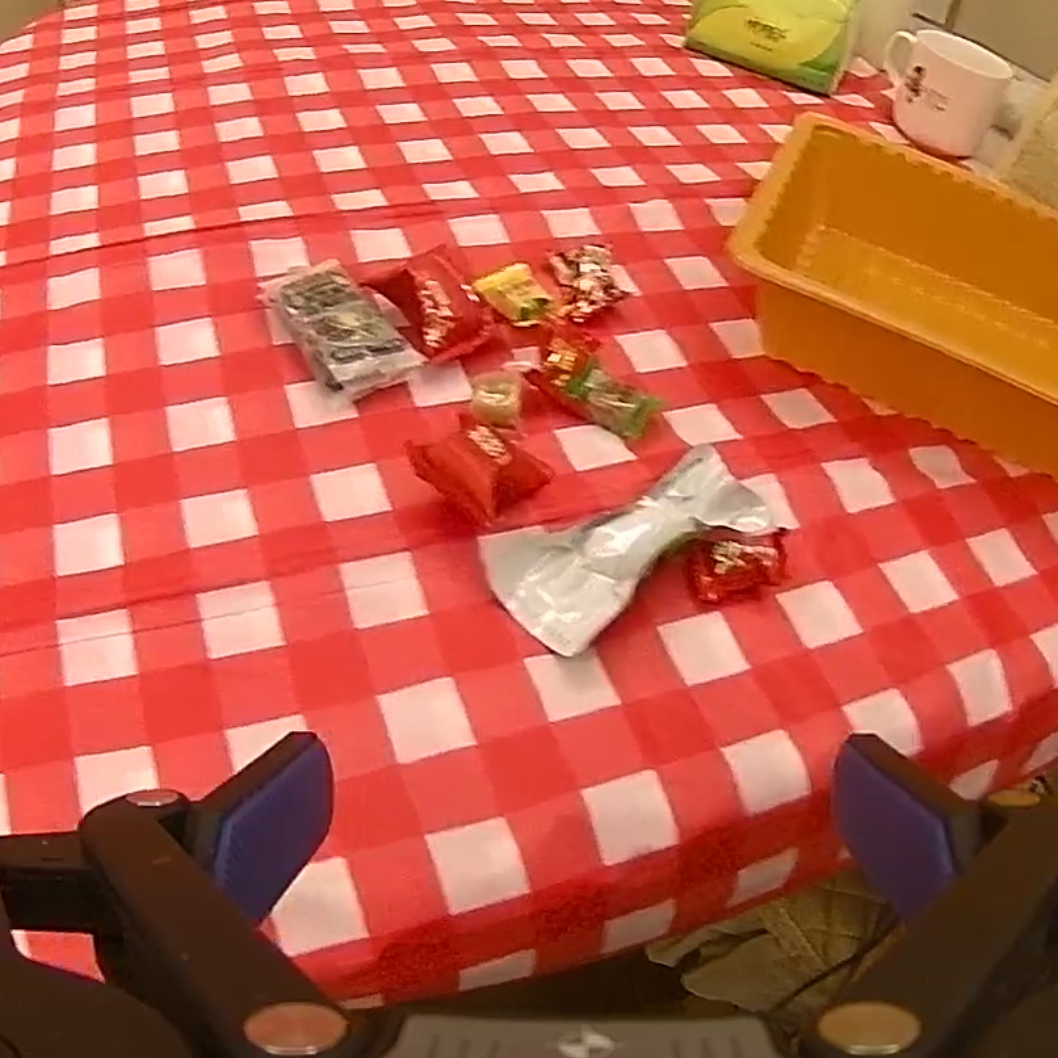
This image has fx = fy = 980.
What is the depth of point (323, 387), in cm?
44.1
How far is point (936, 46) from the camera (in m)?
0.72
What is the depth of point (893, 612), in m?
0.41
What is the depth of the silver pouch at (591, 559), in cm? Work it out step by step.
True size ~ 10.9 cm
Edge pixels: (509, 612), (728, 471)
Apparent size = sqrt((728 - 509)**2 + (612 - 471)**2) = 260 px
Depth = focal length * true size / apparent size = 980 * 10.9 / 260 = 41.1 cm
